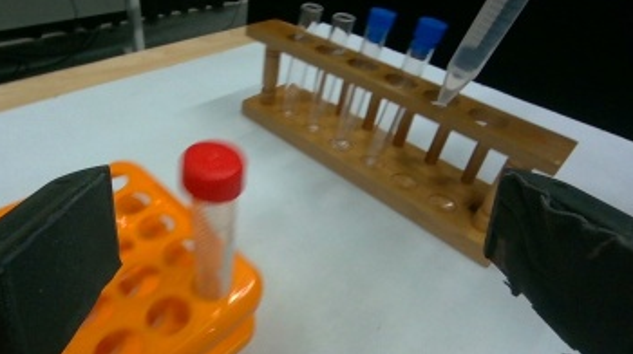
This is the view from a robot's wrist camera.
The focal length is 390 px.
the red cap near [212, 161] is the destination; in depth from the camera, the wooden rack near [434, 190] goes closer
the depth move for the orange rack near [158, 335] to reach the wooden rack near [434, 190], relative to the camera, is farther
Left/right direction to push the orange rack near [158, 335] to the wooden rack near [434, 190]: right.
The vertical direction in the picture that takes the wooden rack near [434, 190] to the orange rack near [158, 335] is down.
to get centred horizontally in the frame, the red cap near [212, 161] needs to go right.
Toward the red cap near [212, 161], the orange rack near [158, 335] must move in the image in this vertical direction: up.
